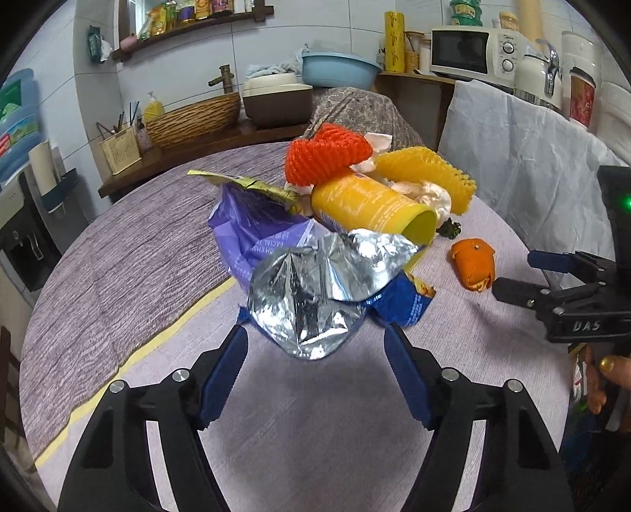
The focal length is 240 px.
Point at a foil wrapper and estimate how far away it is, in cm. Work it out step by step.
Location: (296, 285)
Endpoints: (273, 339), (362, 229)
Apparent size = √((362 - 273)² + (339 - 229)²) = 141 px
Real size ≈ 9.2 cm
Depth = focal length · real size / apparent size = 240 · 9.2 / 141 = 15.7 cm
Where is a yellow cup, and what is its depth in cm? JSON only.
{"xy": [355, 201], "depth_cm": 20.1}
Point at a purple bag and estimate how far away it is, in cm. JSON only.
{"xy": [251, 226], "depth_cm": 20.6}
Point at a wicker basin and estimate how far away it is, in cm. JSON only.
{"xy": [213, 114], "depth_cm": 62.8}
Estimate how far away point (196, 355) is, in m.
0.162
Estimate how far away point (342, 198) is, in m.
0.211
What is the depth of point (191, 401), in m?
0.063
